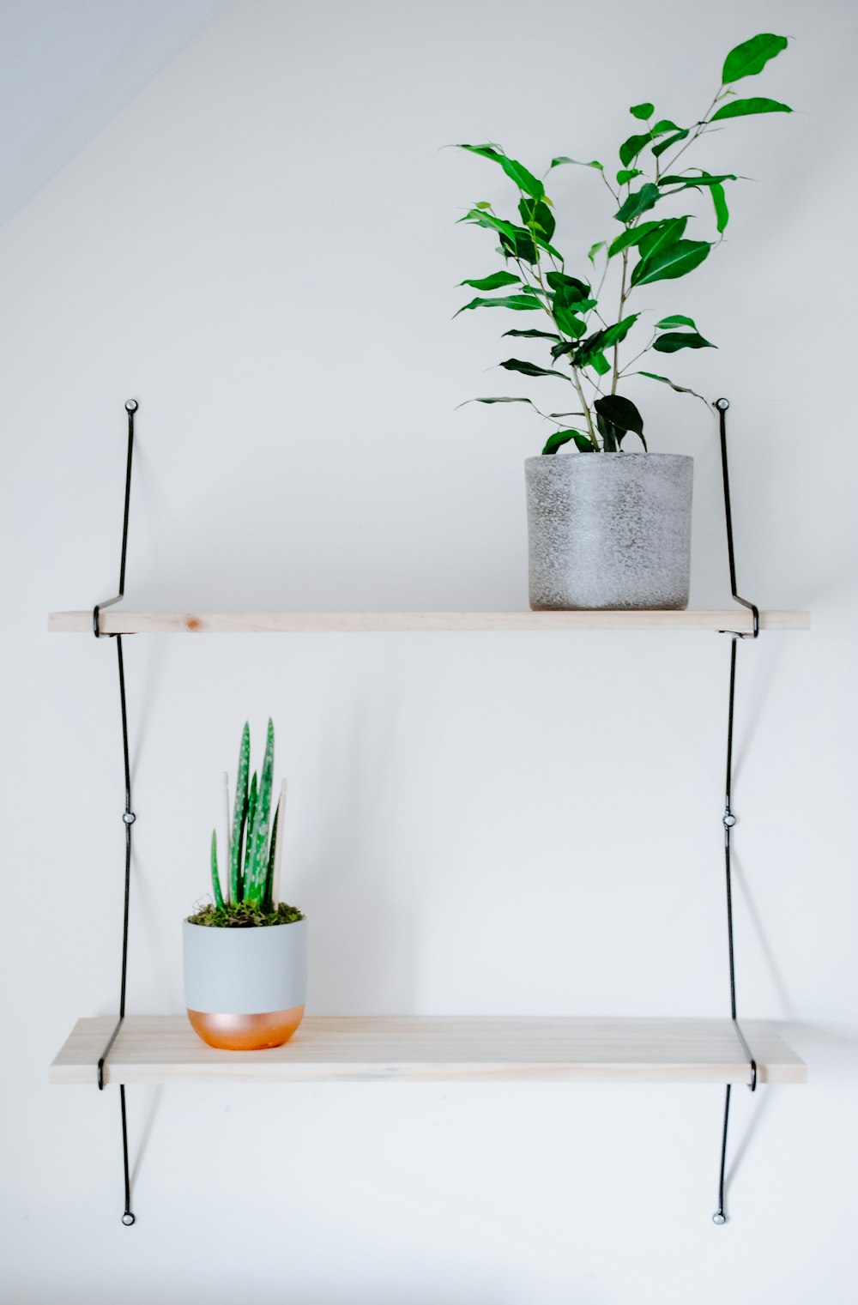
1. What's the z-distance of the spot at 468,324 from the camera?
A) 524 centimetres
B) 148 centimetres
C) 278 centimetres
B
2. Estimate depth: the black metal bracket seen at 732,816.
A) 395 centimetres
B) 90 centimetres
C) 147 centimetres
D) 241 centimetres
C
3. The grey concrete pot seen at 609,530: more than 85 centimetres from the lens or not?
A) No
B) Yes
B
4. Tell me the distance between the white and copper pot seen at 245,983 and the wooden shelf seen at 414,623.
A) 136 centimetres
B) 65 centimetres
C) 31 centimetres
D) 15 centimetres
C
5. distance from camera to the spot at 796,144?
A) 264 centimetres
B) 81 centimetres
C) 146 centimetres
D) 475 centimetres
C
